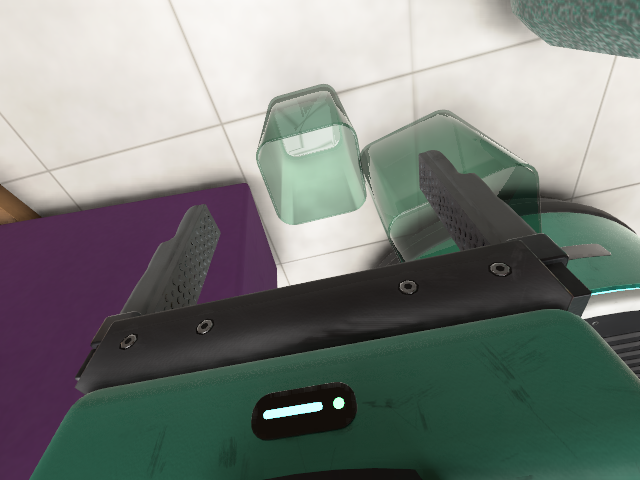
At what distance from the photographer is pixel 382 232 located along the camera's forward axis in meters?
0.588

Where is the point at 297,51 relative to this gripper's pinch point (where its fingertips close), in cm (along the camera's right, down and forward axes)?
(-2.5, -22.1, 23.7)

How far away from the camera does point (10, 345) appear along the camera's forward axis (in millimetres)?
311

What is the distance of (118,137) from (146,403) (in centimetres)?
50.0

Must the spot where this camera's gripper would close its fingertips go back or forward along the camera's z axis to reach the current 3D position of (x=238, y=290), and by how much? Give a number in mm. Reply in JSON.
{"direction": "forward", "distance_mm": 166}

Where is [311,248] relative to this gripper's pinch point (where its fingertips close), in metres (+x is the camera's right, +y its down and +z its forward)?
(-0.013, 0.040, 0.436)

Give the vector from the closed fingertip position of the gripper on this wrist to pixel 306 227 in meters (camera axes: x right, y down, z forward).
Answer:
(-0.021, 0.000, 0.406)

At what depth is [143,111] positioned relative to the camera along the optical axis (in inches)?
16.98

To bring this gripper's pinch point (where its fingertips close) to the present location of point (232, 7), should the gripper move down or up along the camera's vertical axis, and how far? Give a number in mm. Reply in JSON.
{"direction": "up", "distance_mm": 254}

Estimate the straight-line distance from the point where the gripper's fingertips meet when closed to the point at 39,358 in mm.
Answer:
328

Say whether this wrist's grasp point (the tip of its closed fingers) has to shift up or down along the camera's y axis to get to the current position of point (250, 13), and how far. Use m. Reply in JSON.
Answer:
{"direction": "up", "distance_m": 0.250}

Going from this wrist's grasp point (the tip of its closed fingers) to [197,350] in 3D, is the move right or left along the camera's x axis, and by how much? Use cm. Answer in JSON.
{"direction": "left", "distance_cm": 2.5}

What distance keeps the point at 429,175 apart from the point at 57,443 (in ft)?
0.476

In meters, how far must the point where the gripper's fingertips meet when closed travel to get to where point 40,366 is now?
0.322

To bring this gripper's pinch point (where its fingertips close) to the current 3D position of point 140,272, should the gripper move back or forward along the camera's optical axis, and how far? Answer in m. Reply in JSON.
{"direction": "forward", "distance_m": 0.199}

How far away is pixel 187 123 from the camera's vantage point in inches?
17.52

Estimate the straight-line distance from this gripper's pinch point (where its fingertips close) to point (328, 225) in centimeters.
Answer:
40.7

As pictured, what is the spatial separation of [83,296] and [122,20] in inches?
12.91

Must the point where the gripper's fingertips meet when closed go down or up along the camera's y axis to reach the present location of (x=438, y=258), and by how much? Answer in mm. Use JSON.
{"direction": "down", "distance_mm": 28}

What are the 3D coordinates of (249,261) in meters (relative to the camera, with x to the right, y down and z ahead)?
(-0.089, 0.027, 0.388)
